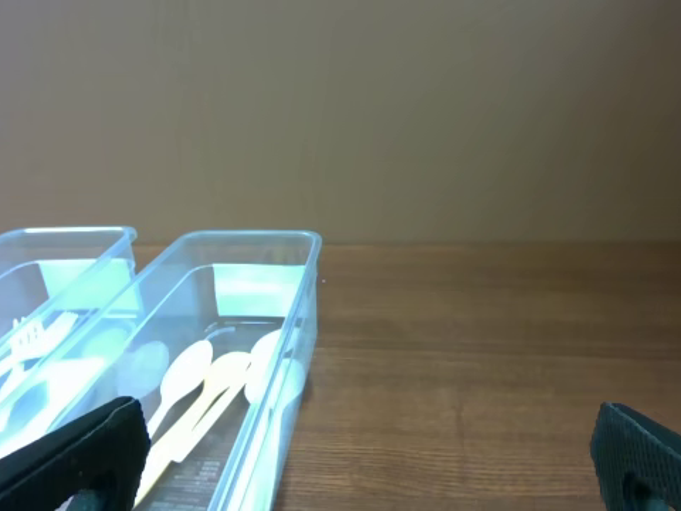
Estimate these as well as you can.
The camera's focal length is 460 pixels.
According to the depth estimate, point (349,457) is 31.7 centimeters from the camera.
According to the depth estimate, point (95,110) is 59.3 centimeters from the camera.
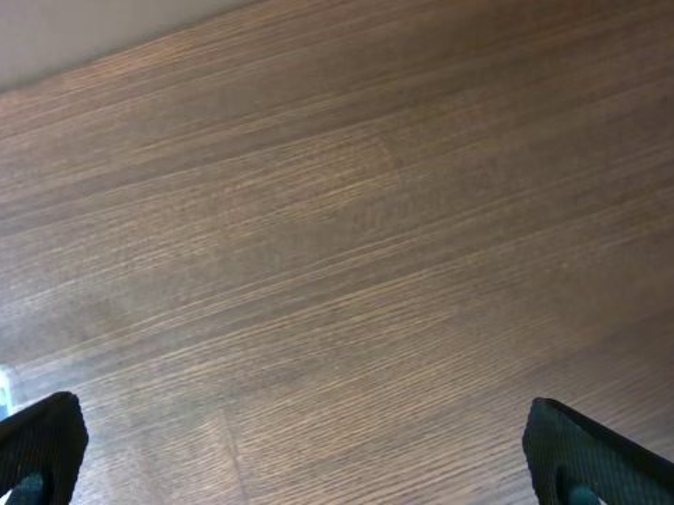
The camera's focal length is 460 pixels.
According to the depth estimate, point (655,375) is 30.2 centimeters from the camera.
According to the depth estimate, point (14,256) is 30.3 centimeters from the camera.
